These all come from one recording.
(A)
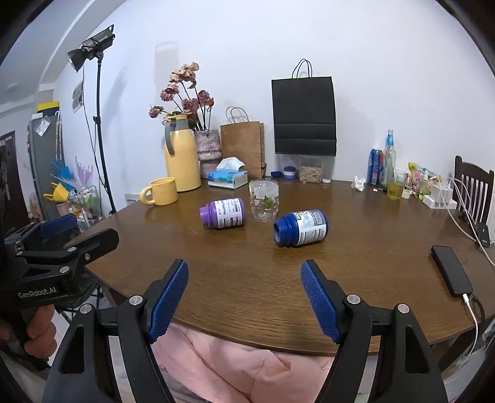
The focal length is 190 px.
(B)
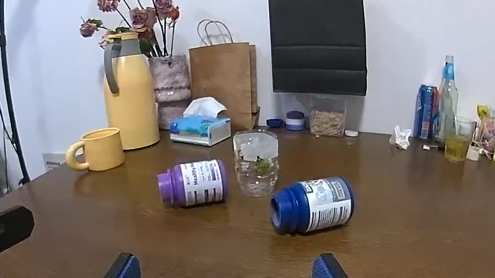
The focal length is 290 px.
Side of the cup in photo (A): left.
